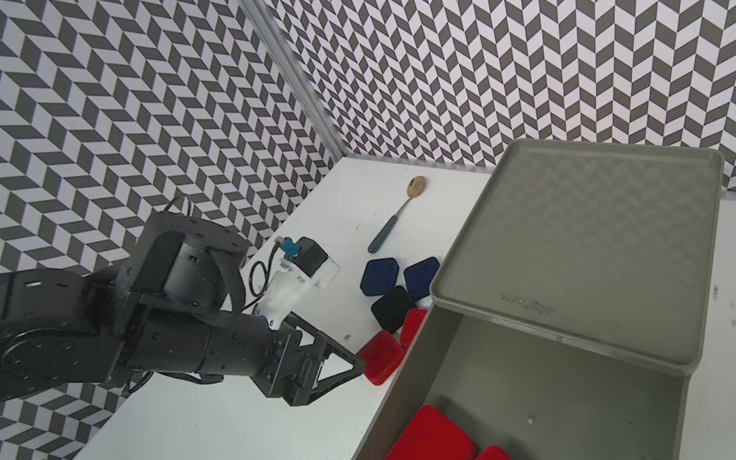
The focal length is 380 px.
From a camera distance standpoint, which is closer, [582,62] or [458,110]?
[582,62]

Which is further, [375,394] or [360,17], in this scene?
[360,17]

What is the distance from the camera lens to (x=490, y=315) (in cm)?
26.2

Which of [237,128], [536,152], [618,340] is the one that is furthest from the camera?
[237,128]

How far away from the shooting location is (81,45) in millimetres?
655

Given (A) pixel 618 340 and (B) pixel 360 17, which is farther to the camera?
(B) pixel 360 17

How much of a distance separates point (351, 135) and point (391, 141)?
111mm

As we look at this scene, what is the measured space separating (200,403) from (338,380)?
0.969ft

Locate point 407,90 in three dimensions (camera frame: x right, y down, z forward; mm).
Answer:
(78, -228, 687)

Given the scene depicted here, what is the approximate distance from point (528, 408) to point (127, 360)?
318 millimetres

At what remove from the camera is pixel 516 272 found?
278mm

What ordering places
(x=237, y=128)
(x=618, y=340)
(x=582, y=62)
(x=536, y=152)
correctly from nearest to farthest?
(x=618, y=340), (x=536, y=152), (x=582, y=62), (x=237, y=128)

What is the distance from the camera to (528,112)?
55.3 centimetres

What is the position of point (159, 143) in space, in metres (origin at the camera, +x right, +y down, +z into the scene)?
(-0.320, -0.128, 0.733)

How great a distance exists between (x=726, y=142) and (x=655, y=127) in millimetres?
84

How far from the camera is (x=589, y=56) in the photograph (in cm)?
44.3

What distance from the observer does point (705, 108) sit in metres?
0.39

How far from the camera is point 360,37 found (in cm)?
67.7

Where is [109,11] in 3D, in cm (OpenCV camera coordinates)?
(-34.6, -28.5, 66.9)

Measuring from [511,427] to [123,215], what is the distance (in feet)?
2.20

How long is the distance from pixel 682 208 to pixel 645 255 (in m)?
0.05

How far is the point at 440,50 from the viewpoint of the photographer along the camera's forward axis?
589mm

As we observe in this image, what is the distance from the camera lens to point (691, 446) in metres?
0.30
